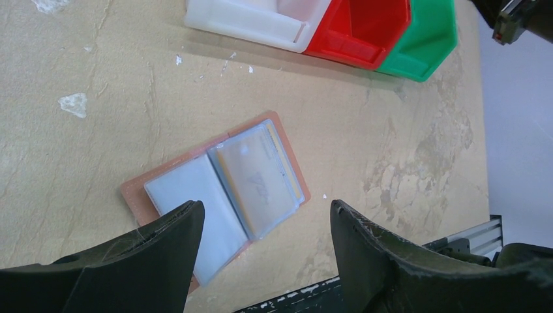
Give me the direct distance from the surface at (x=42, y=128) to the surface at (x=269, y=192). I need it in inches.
Roughly 7.0 inches.

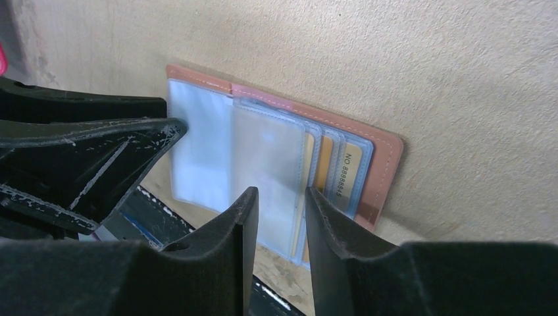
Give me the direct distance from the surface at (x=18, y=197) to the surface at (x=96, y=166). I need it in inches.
Roughly 1.4 inches.

